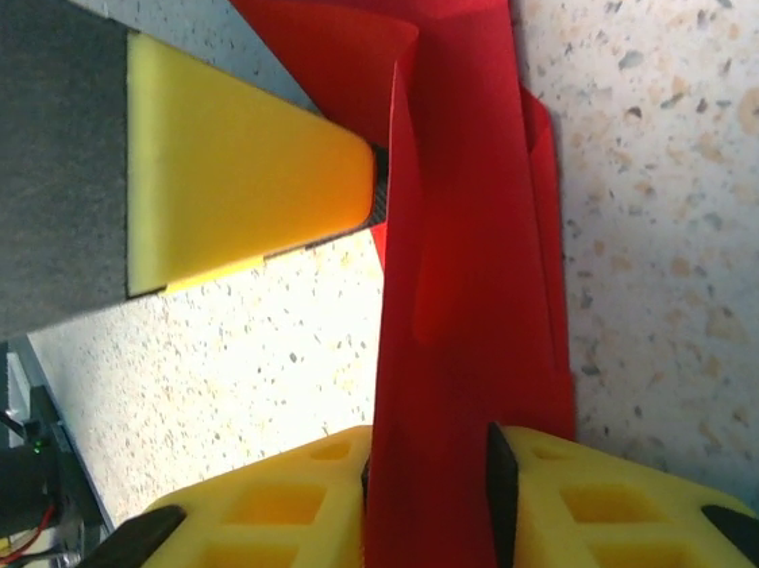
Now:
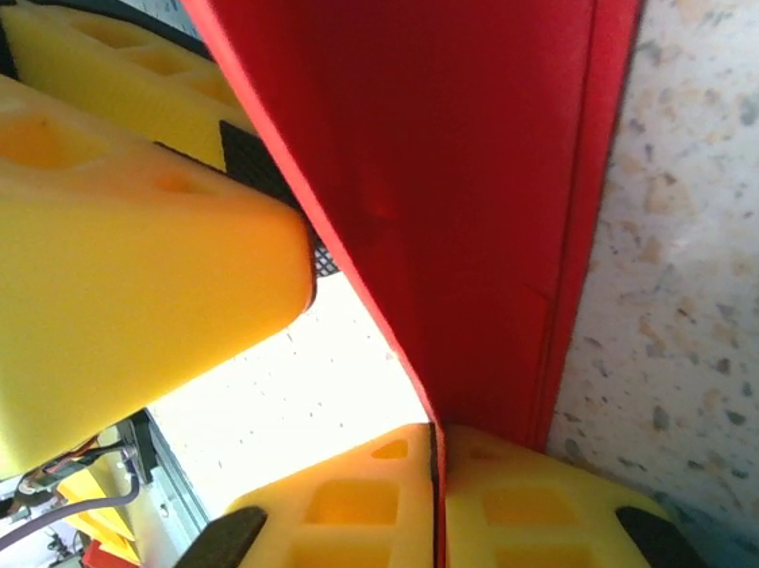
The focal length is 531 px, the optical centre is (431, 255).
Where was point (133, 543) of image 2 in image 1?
out of view
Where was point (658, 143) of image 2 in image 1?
[718, 285]
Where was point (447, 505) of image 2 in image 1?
on the gripper
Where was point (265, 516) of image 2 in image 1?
on the gripper
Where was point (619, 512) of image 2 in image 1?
on the gripper
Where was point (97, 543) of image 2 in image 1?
out of view
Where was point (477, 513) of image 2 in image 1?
on the gripper
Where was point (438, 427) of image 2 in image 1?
on the gripper
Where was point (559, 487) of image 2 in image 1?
on the gripper
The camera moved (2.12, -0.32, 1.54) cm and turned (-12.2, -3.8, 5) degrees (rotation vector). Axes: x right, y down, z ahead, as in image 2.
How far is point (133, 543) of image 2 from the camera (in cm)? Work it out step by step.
Same point in image 1: out of view, so can't triangulate
Depth by eye ≈ 74.3 cm
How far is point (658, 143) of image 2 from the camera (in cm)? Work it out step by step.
Same point in image 1: (718, 285)
Lens distortion: small
Without the rotation = (718, 285) rotated by (12.2, 3.8, -5) degrees = (767, 142)
Parallax in x = 767 − 658 = 109 px
Pixels from centre = 767 − 431 = 336 px
Depth = (focal length × move right − pixels from centre × move ahead) ÷ parallax = (531 × 2.12 − 336 × 1.54) ÷ 109 = (1125.72 − 517.44) ÷ 109 = 608.28 ÷ 109 = 5.6 cm
